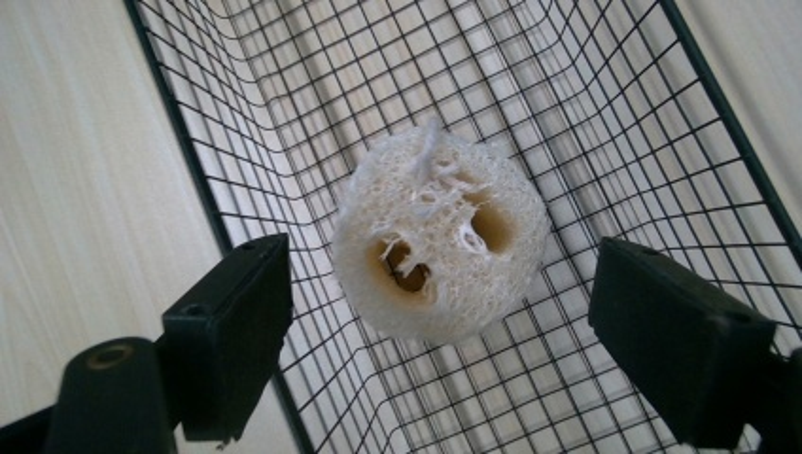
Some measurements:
Provide the 3D position vector of the loofah in the camera's frame, axes x forward, y left, z up, in millimetres.
(113, -11, -1)
